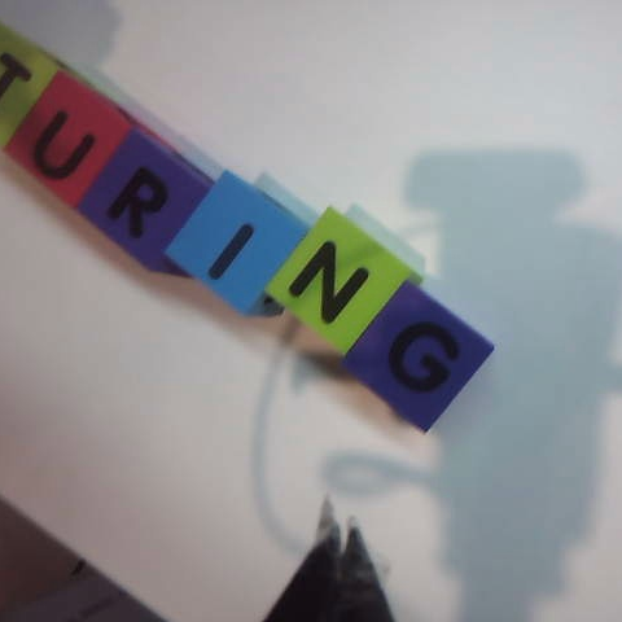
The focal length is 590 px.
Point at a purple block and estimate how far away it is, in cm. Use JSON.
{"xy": [419, 353], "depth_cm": 26.0}
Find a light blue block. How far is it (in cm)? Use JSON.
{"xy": [237, 239], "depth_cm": 27.4}
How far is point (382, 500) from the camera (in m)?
0.31
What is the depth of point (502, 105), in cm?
30.7
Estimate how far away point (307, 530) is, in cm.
31.9
